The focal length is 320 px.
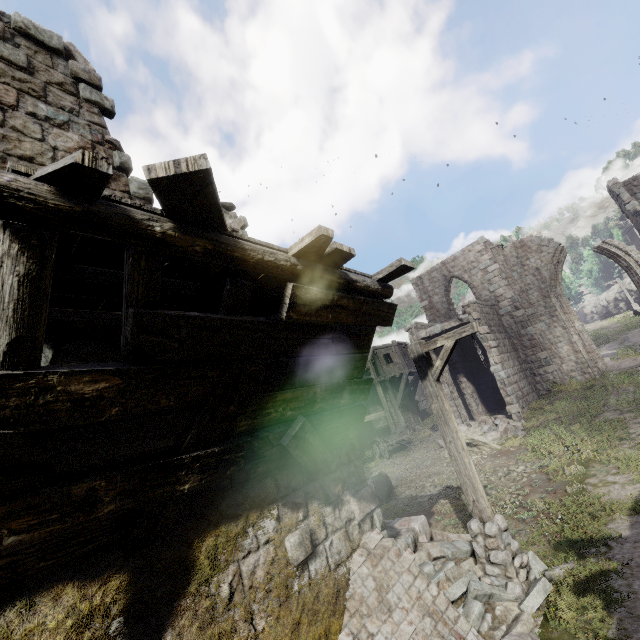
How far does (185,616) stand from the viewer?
3316 mm

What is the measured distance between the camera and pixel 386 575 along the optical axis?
504 cm

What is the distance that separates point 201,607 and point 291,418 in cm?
223

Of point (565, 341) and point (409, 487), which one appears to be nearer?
point (409, 487)

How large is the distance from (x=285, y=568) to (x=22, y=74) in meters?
7.84

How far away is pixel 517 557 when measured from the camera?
5.69 metres

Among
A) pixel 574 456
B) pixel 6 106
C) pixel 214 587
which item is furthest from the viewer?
pixel 574 456

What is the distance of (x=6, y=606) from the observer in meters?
2.54

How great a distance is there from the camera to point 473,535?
5.91 m

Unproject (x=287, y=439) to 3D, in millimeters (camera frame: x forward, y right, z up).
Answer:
(4422, -449, -1651)

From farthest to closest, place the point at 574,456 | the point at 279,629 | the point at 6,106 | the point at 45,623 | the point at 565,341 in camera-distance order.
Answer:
the point at 565,341
the point at 574,456
the point at 6,106
the point at 279,629
the point at 45,623

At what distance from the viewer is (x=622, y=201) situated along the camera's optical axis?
2033cm

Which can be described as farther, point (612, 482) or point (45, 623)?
point (612, 482)

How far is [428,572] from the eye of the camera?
6.07 meters

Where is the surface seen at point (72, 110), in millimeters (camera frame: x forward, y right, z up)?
(4934, -3816, 3230)

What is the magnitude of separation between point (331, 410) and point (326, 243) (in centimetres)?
293

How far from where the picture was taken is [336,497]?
547 cm

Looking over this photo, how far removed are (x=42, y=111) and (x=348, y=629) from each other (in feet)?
28.0

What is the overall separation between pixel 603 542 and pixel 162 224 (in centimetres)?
888

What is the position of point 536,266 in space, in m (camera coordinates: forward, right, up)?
(20.06, 13.57, 3.35)

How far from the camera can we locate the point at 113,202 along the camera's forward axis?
8.19ft

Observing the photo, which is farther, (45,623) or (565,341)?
(565,341)

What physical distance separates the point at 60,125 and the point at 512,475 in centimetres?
1403
